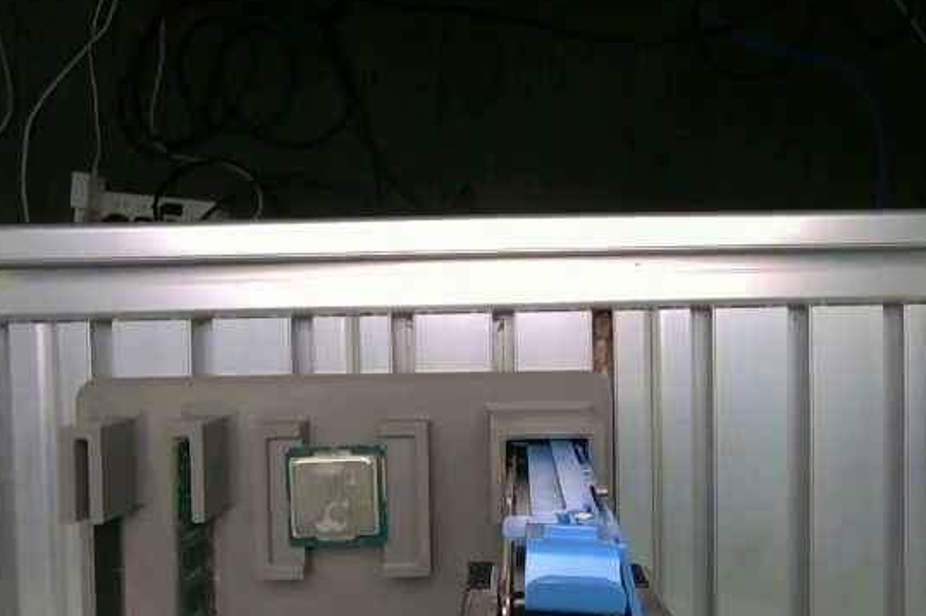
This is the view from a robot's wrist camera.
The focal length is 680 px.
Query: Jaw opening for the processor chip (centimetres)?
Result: Around 3.5 cm.
